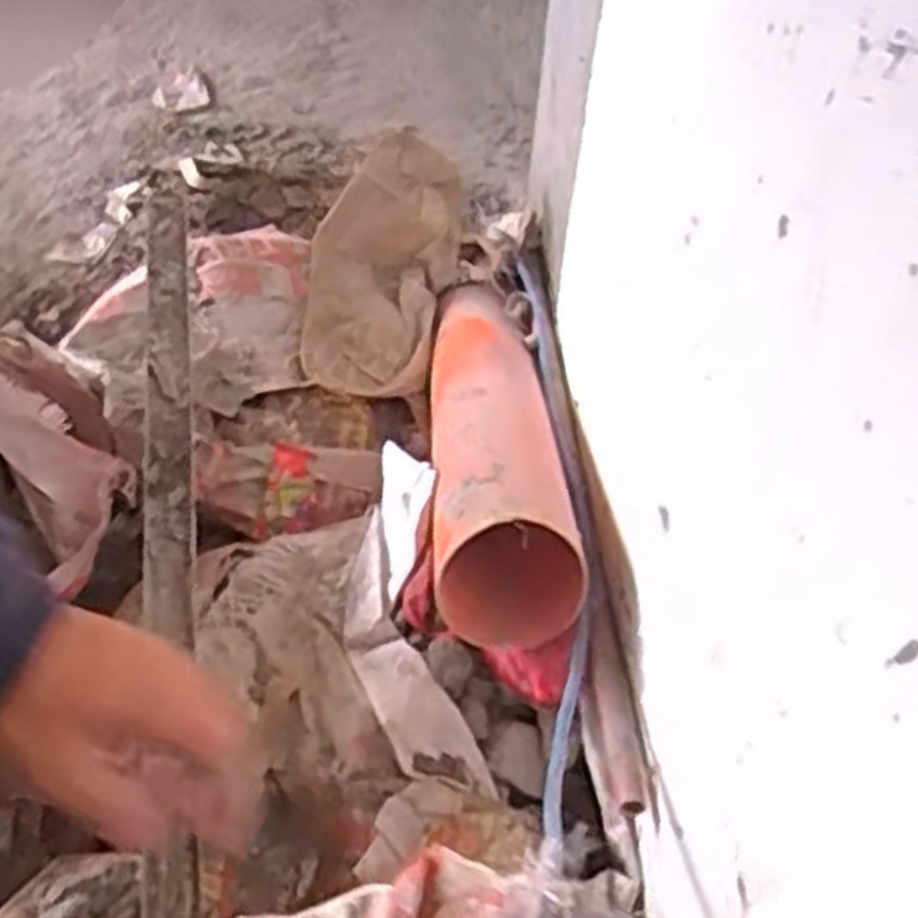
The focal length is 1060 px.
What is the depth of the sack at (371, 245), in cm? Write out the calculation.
Endpoints: (405, 127), (365, 397)
Actual span ≈ 29.4 cm
Span in pixels = √((405 − 365)² + (397 − 127)²) = 273 px
Depth = focal length × actual span ÷ span in pixels = 1060 × 29.4 ÷ 273 = 114.2 cm
